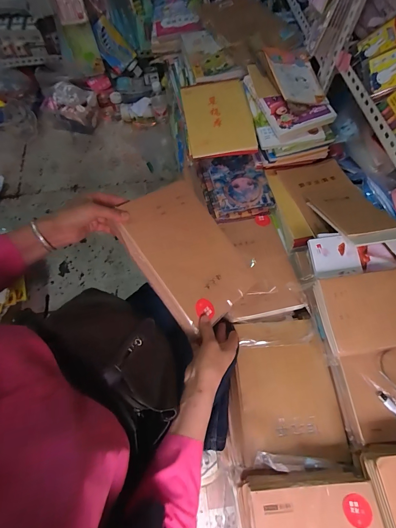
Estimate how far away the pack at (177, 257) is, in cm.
52.7
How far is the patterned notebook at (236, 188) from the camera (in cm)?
78.8
